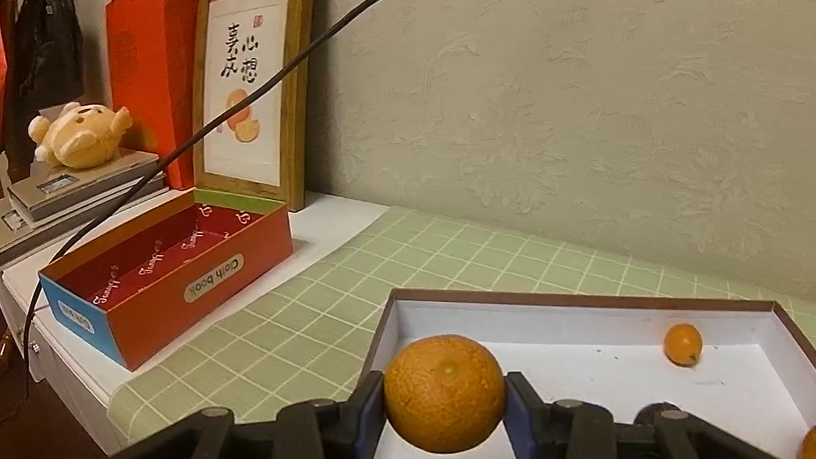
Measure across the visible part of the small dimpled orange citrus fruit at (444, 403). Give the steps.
Physical size: about 3.5 cm
Opposite edges: (444, 335), (444, 453)
Size in the image = 453 - 335 = 118 px
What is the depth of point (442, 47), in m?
0.531
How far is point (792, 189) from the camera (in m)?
0.411
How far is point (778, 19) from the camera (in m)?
0.348
